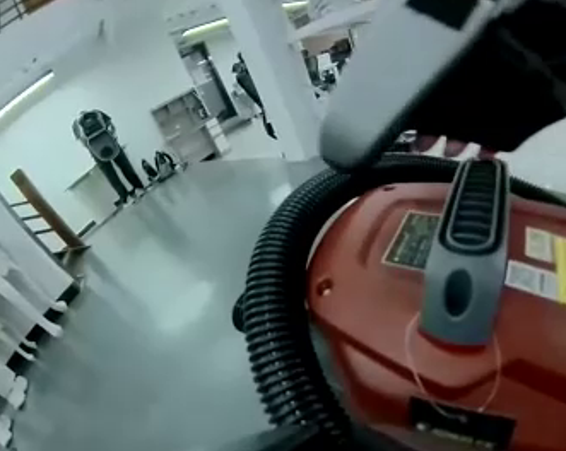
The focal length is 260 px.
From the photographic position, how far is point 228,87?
7.350 metres

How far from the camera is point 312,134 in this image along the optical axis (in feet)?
5.751

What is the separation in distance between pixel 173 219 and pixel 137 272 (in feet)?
1.994

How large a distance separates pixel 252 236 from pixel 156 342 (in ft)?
2.076

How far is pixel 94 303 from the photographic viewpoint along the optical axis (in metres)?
1.601

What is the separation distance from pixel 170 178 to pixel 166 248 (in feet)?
8.364

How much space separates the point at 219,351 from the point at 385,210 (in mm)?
779

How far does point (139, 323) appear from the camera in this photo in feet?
3.684

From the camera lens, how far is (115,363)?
0.975 metres

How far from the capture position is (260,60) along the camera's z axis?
1.535 m

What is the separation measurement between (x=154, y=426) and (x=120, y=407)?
244 mm

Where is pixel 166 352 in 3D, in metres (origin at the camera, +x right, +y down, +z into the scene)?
(-0.458, 0.454, 0.876)

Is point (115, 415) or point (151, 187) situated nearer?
point (115, 415)

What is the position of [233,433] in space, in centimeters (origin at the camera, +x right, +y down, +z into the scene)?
(-14.8, 50.7, 51.6)

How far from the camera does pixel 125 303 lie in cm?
135.5

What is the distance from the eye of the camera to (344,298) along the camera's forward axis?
0.137 m

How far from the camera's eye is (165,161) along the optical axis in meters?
4.054

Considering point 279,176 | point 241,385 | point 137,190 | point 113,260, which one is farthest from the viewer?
point 137,190

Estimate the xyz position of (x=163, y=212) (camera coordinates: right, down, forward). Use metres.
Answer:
(-1.137, -0.153, 2.475)

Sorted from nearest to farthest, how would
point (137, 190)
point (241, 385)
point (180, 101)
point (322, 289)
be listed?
point (322, 289) < point (241, 385) < point (137, 190) < point (180, 101)

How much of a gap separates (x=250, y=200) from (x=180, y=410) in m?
1.234

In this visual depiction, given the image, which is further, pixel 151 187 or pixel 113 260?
pixel 151 187

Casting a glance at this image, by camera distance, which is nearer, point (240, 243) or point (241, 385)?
point (241, 385)
